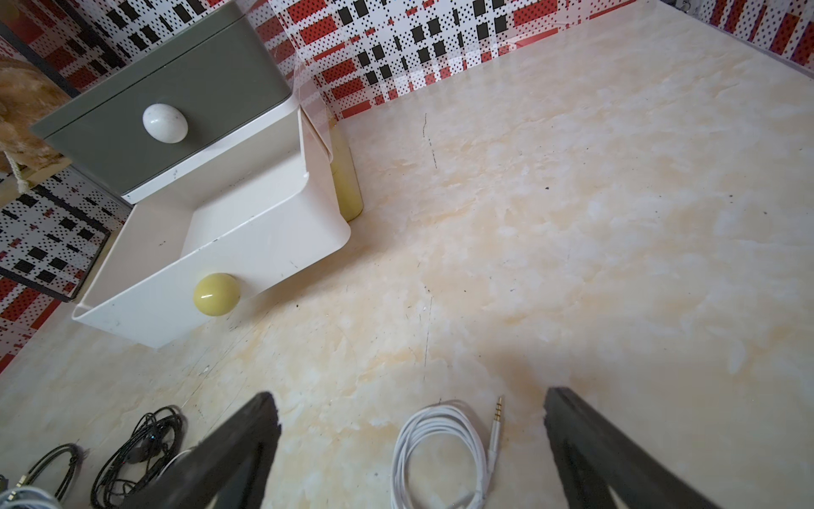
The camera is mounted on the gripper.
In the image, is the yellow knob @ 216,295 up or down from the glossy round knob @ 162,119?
Down.
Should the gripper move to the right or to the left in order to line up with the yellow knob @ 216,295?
Left.
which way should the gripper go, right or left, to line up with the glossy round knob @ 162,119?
Left.
